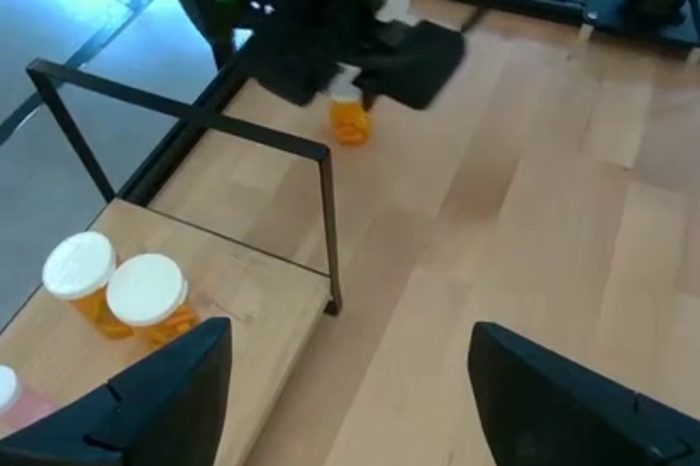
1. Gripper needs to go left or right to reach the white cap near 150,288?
Left, judging by the image.
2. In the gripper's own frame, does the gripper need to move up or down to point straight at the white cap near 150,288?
Move down.
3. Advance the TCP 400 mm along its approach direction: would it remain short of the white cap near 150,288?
no
